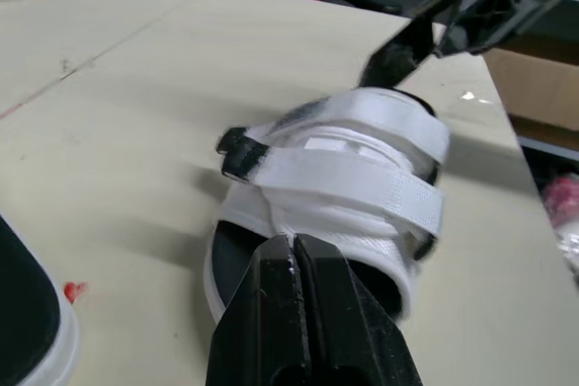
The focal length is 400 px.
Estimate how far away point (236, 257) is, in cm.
18.6
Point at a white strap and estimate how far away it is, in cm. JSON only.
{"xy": [354, 181], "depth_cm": 16.6}
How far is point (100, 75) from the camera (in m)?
0.35
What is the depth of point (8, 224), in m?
0.18
